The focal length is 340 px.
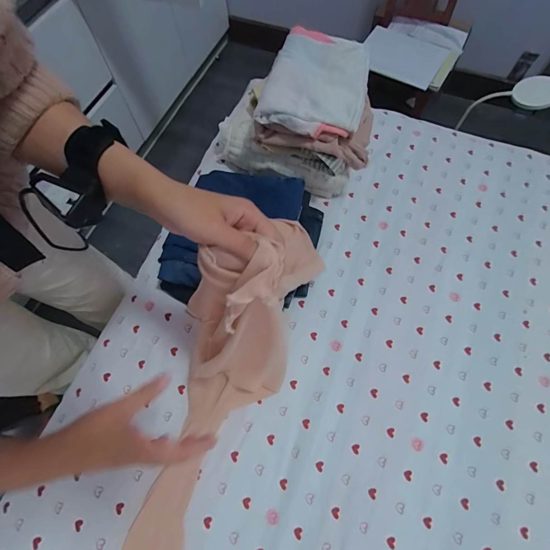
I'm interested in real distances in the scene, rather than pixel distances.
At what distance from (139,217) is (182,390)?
0.923 m

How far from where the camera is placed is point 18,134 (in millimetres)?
308

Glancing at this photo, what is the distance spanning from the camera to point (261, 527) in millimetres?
541

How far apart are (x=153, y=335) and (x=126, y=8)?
141.4cm

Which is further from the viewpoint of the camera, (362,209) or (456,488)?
(362,209)

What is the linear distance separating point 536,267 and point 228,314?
0.709 metres

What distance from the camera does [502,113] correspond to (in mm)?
1643

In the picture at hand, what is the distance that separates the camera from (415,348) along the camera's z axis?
654 millimetres

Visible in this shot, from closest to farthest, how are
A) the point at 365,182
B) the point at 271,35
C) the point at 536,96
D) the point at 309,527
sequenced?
the point at 309,527, the point at 365,182, the point at 536,96, the point at 271,35

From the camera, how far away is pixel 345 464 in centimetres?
57.3

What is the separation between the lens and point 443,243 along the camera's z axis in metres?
0.750

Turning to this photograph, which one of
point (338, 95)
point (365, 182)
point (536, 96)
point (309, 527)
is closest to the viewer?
point (309, 527)

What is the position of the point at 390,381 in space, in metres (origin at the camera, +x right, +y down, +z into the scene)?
(0.211, 0.196, 0.628)

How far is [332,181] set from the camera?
2.392 ft

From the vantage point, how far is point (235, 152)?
761 millimetres

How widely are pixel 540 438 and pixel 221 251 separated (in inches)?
25.68

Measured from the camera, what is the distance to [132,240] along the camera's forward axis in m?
1.333

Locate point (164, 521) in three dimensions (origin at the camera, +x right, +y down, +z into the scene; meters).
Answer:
(-0.174, 0.389, 0.539)

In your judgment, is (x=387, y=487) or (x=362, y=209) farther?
(x=362, y=209)

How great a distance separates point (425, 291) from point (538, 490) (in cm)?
36.6

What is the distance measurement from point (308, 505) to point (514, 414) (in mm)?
391

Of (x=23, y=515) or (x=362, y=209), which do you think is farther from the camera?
(x=362, y=209)

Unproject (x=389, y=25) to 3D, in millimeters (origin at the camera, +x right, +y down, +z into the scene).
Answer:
(420, -913, 1252)
